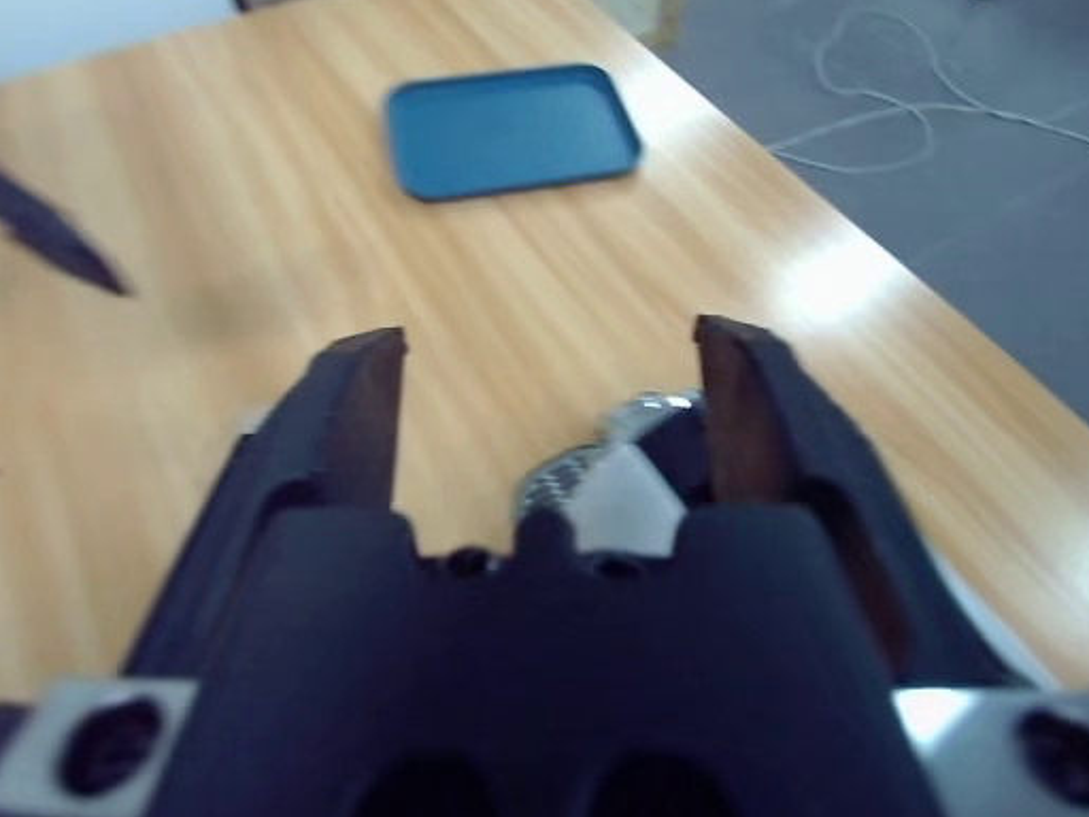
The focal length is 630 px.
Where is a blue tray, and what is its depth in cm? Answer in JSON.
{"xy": [517, 128], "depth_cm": 64.3}
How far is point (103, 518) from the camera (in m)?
0.415
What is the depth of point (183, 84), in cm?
66.8
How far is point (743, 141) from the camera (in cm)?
64.2
